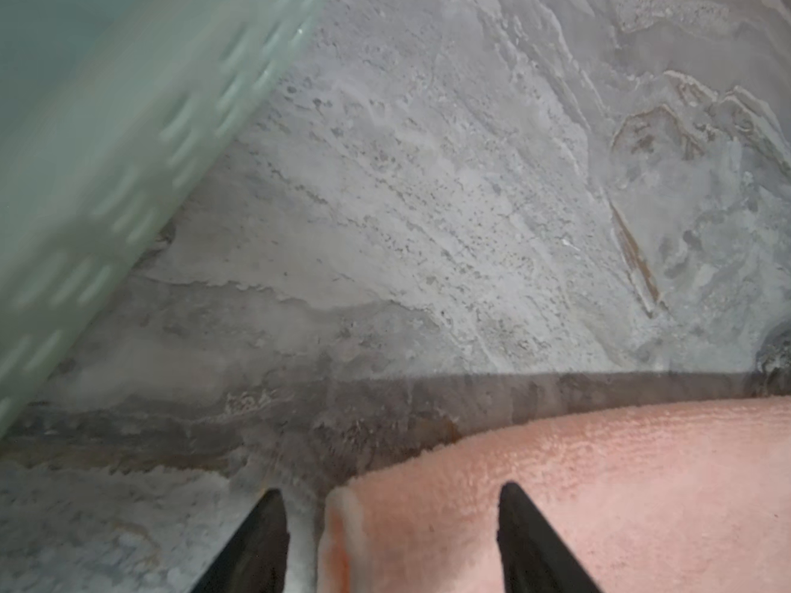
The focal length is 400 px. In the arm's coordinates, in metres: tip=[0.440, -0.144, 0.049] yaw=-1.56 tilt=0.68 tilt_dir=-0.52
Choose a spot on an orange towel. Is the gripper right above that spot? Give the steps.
Orange towel: at (726, 511)
Where the gripper would land: (347, 468)
Gap right in the picture: about 0.172 m
Gap up in the picture: about -0.036 m
Picture right, in the arm's axes = (cos(yaw), sin(yaw)) = (cos(-1.56), sin(-1.56)) = (0.011, -1.000)
Picture up, in the arm's axes = (-sin(yaw), cos(yaw)) = (1.000, 0.011)
Move = gap right * picture right + gap up * picture up = 0.172 * (0.011, -1.000) + (-0.036) * (1.000, 0.011) = (-0.034, -0.172) m
Goal = tip + move = (0.440, -0.144) + (-0.034, -0.172) = (0.406, -0.316) m
Distance to move = sqrt((-0.034)^2 + (-0.172)^2) = 0.175 m
Lined up (within 0.02 m)? 0.175 >= 0.02, so no
